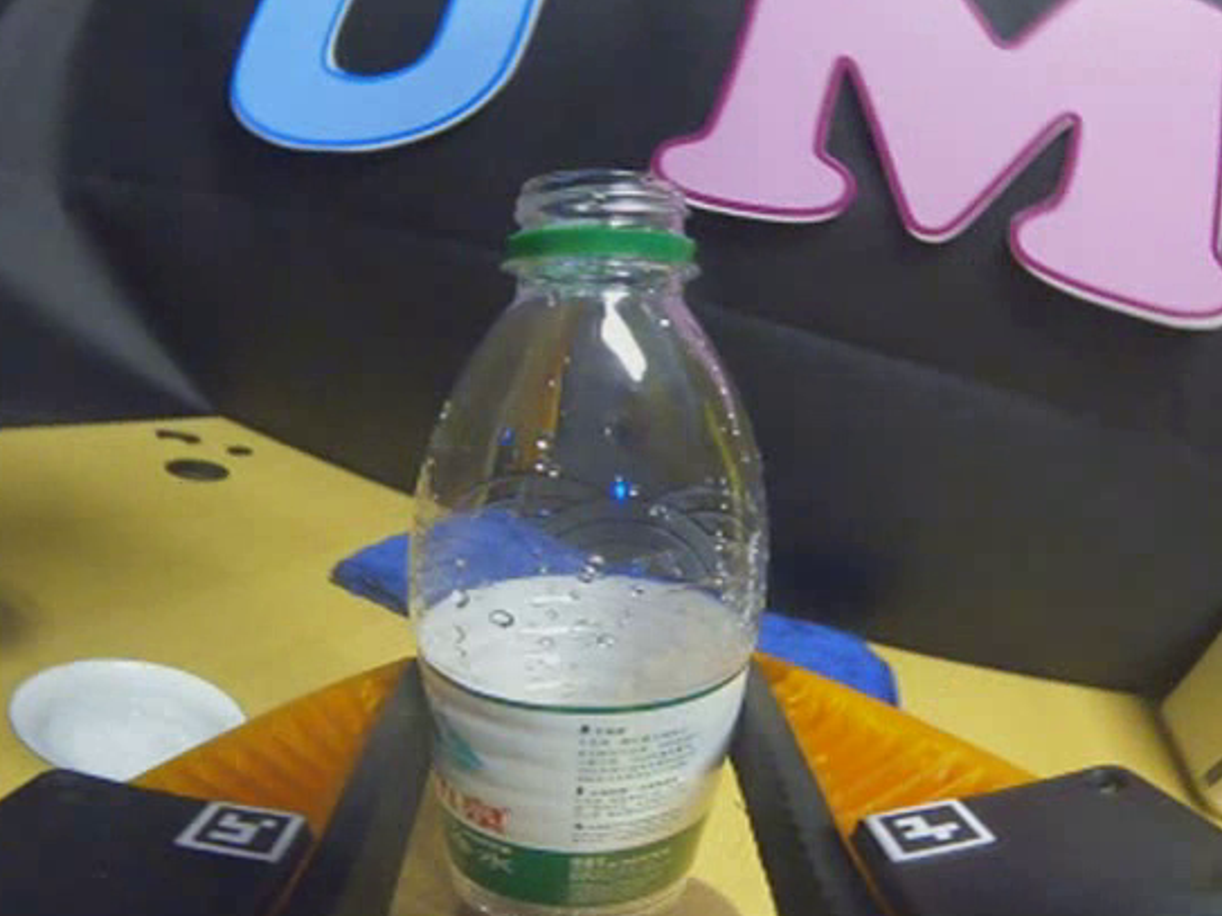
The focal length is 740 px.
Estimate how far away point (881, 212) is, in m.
0.453
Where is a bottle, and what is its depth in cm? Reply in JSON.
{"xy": [592, 500], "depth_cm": 11.2}
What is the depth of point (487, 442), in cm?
11.8
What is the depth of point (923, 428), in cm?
48.0
